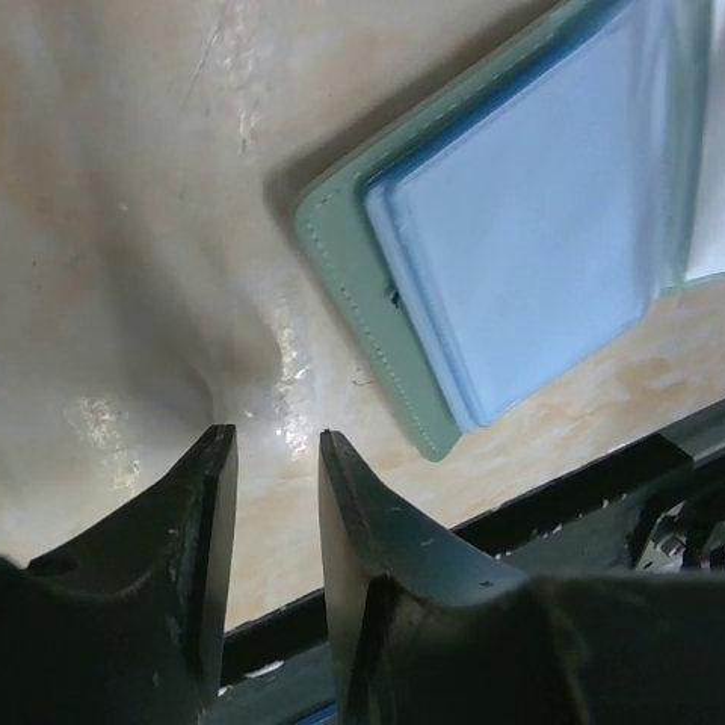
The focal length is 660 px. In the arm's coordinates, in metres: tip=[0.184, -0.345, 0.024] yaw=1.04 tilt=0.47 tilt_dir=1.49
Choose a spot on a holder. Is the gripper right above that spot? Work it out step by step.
Holder: at (378, 286)
Going straight down, the gripper lands at: (253, 417)
Error right in the image ≈ 0.029 m
Error up in the image ≈ 0.031 m
Image right, in the arm's axes = (cos(yaw), sin(yaw)) = (cos(1.04), sin(1.04)) = (0.506, 0.862)
Image up, in the arm's axes = (-sin(yaw), cos(yaw)) = (-0.862, 0.506)
Move = error right × image right + error up × image up = 0.029 × (0.506, 0.862) + 0.031 × (-0.862, 0.506) = (-0.012, 0.041) m
Goal = tip + move = (0.184, -0.345) + (-0.012, 0.041) = (0.172, -0.304) m
Length of the move = √((-0.012)² + 0.041²) = 0.043 m
Lined up (within 0.02 m)? 0.043 ≥ 0.02, so no
